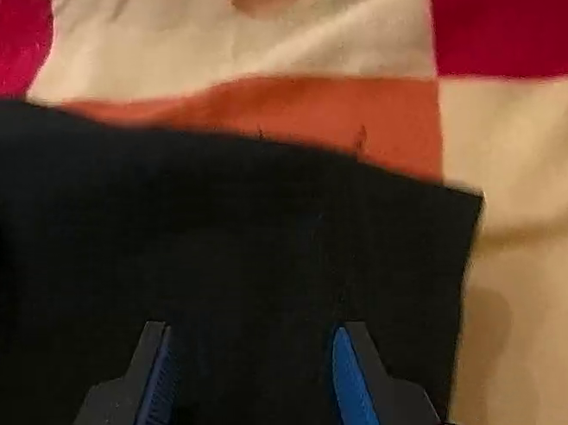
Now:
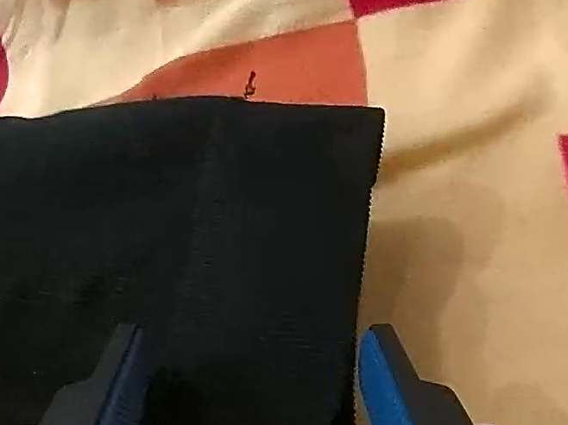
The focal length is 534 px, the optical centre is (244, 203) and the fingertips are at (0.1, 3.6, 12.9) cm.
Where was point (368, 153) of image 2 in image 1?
[464, 238]
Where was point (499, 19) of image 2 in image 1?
out of view
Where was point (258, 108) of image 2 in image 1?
[367, 168]
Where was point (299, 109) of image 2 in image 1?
[406, 180]
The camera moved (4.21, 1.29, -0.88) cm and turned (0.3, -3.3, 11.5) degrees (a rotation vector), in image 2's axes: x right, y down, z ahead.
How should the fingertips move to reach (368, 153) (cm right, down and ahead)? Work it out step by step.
Same point in image 1: (464, 238)
Lens distortion: too large to triangulate
Depth ≈ 15.7 cm
Right of the camera = (x - centre x) * depth / focal length = (368 - 244) * 15.7 / 534 = 3.6 cm
Down from the camera = (y - centre y) * depth / focal length = (153 - 203) * 15.7 / 534 = -1.5 cm
From the fingertips = (right, down, depth) - fingertips = (3.6, -1.5, 15.7) - (0.1, 3.6, 12.9) = (3.5, -5.1, 2.8) cm
Would the fingertips close on that exact spot? no
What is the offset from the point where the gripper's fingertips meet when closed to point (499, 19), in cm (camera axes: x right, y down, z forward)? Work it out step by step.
Same point in image 1: out of view, so can't triangulate
Depth ≈ 22.7 cm
Right of the camera ≈ 12.4 cm
Down from the camera ≈ -9.0 cm
From the fingertips = (right, down, depth) - fingertips = (12.4, -9.0, 22.7) - (0.1, 3.6, 12.9) = (12.3, -12.6, 9.8) cm
Would the fingertips close on that exact spot? no
